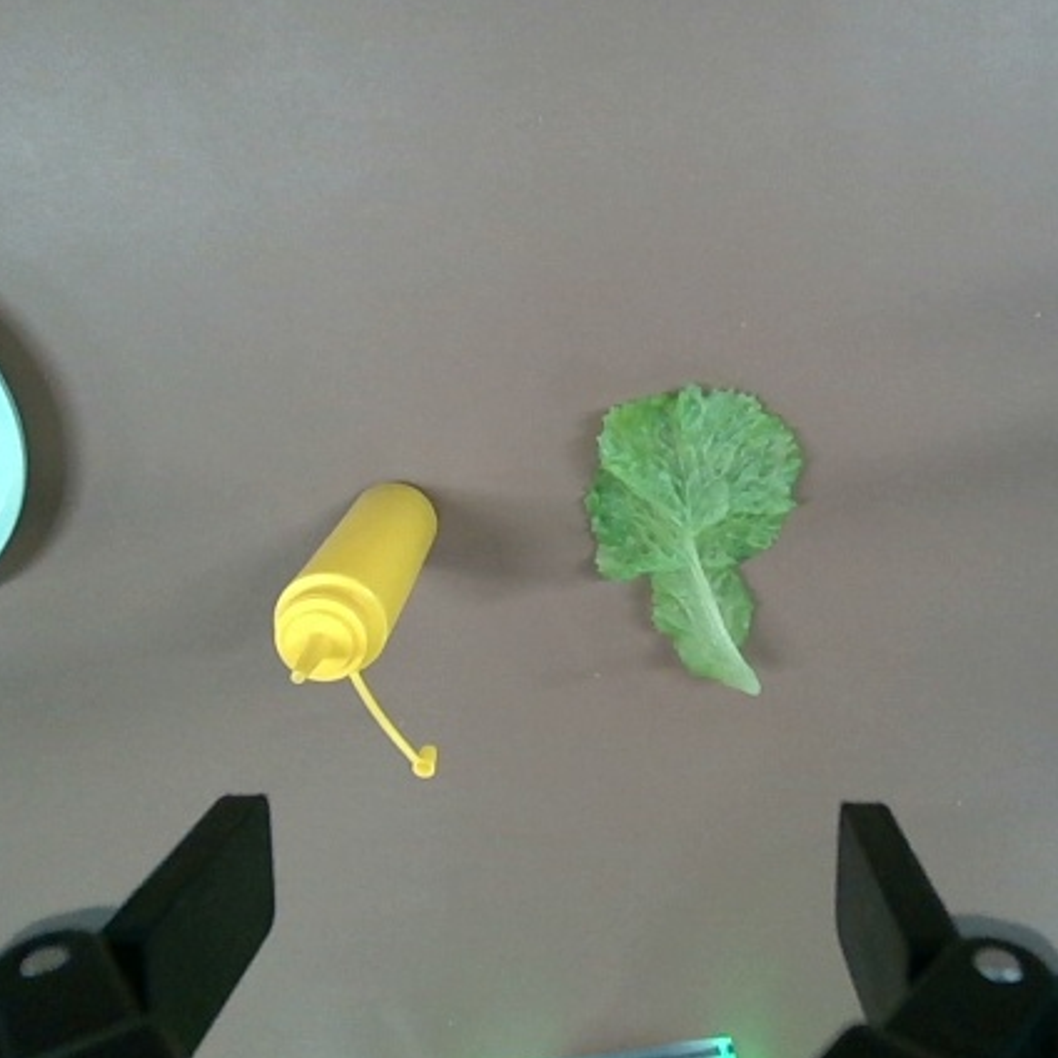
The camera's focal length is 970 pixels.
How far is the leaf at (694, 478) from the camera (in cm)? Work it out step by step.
Actual size ≈ 13.7 cm
Endpoints: (665, 633), (712, 391)
Size in the image = √((712 - 665)² + (633 - 391)²) = 247 px
Distance from the camera = focal length · actual size / size in the image = 970 · 13.7 / 247 = 53.8 cm
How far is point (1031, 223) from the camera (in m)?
0.494
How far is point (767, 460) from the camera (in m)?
0.517
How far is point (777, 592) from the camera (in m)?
0.554
